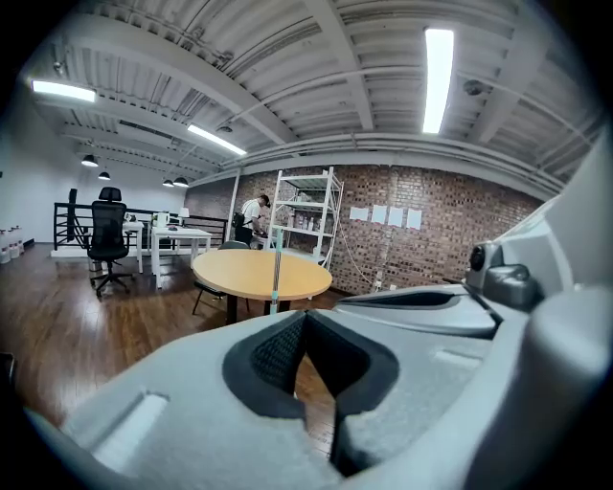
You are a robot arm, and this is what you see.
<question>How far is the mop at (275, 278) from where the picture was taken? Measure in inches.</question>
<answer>approx. 23.4 in</answer>
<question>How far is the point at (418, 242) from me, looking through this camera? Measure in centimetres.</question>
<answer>approx. 197.8 cm</answer>
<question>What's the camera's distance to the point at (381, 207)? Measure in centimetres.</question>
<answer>approx. 224.9 cm</answer>
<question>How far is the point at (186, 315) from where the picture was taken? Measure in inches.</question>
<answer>approx. 47.4 in</answer>
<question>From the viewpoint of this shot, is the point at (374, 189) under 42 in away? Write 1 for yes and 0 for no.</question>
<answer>0</answer>
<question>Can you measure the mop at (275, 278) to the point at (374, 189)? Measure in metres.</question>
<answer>approx. 2.405 m</answer>
